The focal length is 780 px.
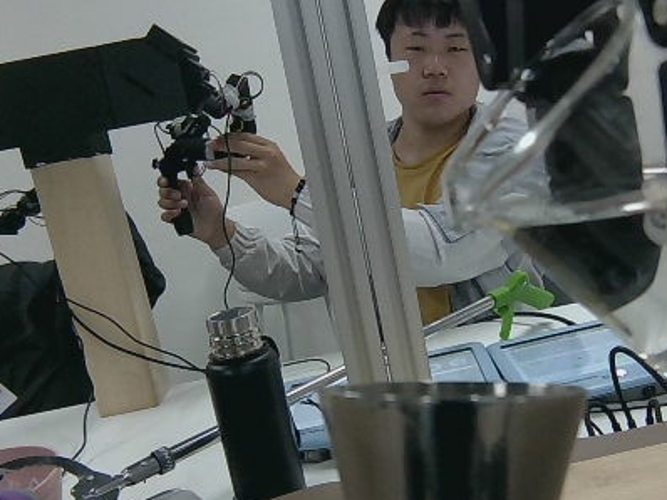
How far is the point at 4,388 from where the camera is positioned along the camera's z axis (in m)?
1.415

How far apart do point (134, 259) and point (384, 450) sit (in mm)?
1178

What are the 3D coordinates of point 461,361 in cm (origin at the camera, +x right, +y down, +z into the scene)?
(17.4, 15.2, 104.6)

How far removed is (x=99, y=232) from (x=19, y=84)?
0.234 metres

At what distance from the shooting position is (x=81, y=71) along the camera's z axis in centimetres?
114.6

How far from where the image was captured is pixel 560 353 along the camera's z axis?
1011mm

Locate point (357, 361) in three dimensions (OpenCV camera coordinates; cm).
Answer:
(1.8, 8.3, 57.5)

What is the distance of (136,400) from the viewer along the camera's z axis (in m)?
1.226

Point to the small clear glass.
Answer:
(644,200)

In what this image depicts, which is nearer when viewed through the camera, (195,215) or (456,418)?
(456,418)

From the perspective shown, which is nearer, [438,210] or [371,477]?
[371,477]

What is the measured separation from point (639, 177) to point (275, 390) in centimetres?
63.5

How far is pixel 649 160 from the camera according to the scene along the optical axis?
0.458 feet

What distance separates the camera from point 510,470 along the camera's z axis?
112mm

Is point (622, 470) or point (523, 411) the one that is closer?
point (523, 411)

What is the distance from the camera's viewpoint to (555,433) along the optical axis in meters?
0.116

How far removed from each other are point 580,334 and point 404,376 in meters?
0.565

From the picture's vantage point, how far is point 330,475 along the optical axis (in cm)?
86.7
